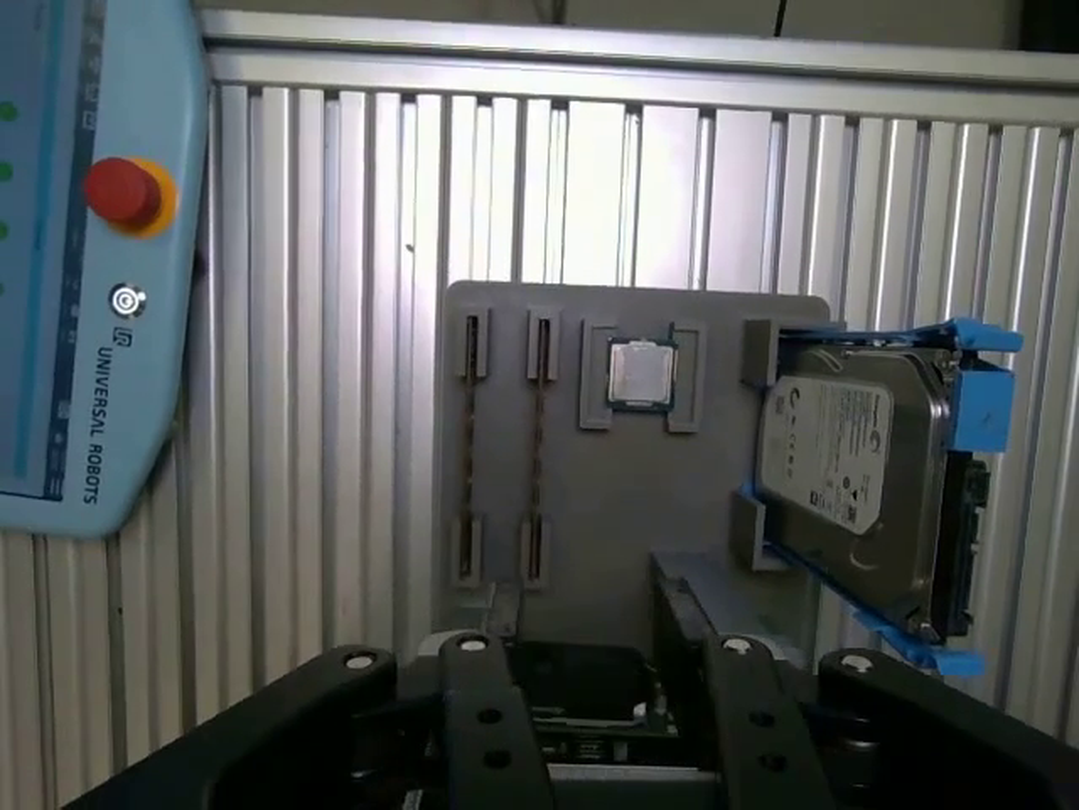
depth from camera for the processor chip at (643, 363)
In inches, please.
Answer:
13.6 in
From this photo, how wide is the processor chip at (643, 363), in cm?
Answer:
3.3 cm
